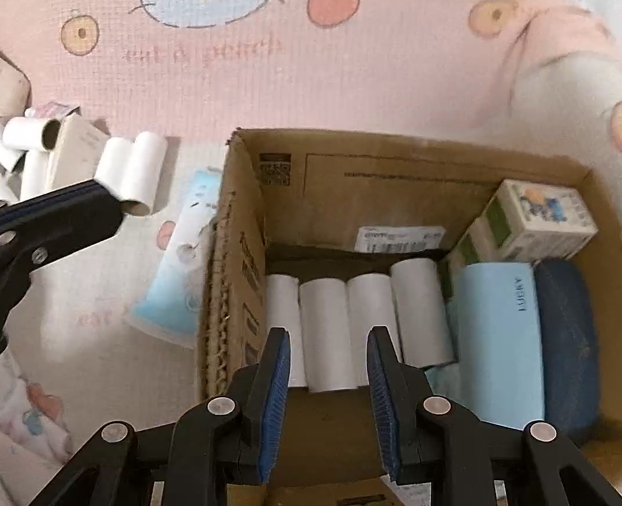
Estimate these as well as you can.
Query: What distance is the small green-and-white carton at x=535, y=222 from the camera at, in m? Leave out the unit.
Result: 0.214
Query: How far is the light blue case at x=500, y=333 from where the picture was taken, in m? Leave out the unit.
Result: 0.214
Query: How far away from the viewer does the dark blue case at x=570, y=339 sit, in m? Leave out the unit.
Result: 0.208
Query: For this image, determine the depth of the small card box at x=77, y=149. [m] Leave out the unit.
Result: 0.380
Query: From the open cardboard box at x=611, y=222, how far is the light blue case at x=500, y=333, in m? Leave out the unit.
Result: 0.132
Query: I'd like the distance from the camera to the open cardboard box at x=611, y=222. [m] Leave out the unit.
Result: 0.208
Query: Depth of the light blue tissue pack at x=182, y=263 from the viewer, in m? Leave out the unit.
Result: 0.318
